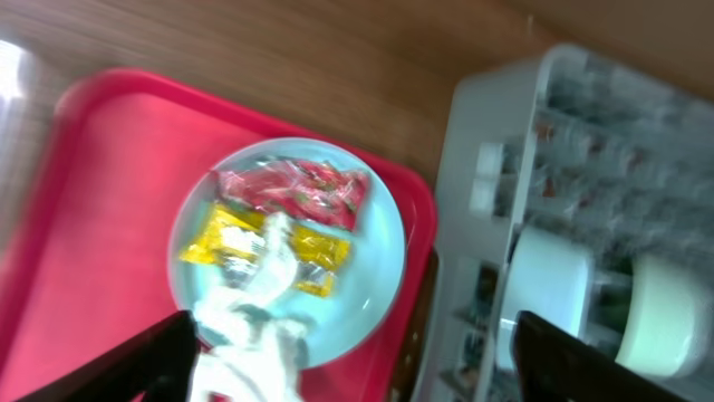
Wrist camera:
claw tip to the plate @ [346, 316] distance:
23.7 cm
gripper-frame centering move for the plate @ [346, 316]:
left: 1.0 cm / down: 16.1 cm
